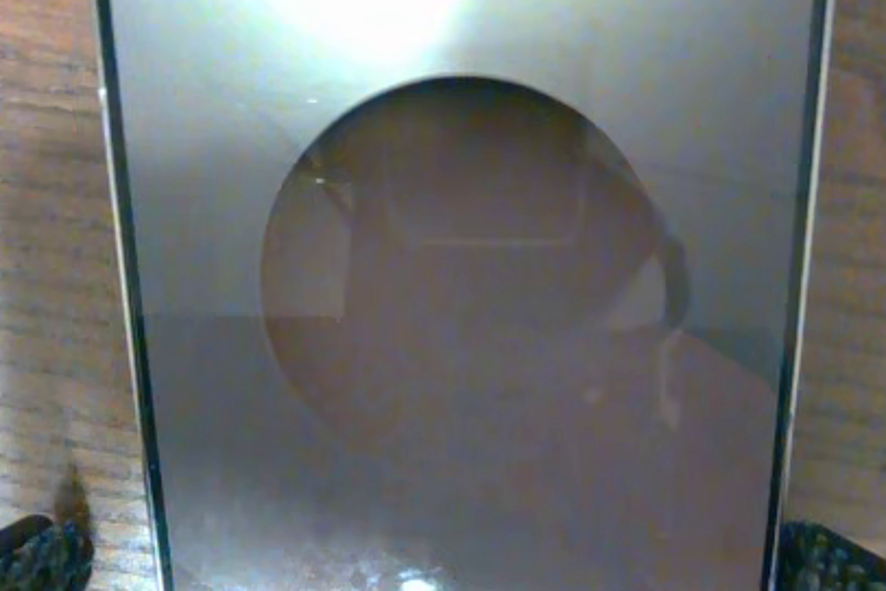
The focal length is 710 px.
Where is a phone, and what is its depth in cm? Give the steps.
Pixel: (461, 118)
Edge pixels: (127, 311), (799, 311)
Apparent span = 799 - 127 = 672 px
Physical span ≈ 8.5 cm
Distance = focal length * physical span / apparent span = 710 * 8.5 / 672 = 9.0 cm
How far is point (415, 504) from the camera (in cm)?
9.3
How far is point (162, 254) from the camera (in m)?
0.086
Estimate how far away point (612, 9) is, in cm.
8.0
